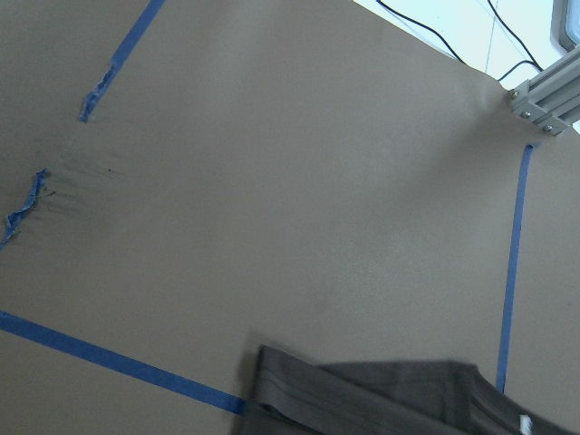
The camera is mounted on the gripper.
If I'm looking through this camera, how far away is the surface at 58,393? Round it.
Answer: 10 inches
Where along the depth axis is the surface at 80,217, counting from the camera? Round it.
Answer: 11 inches
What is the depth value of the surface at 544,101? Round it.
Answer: 17 inches
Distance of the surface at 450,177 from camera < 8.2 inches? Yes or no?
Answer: No
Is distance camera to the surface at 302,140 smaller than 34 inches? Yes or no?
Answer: Yes
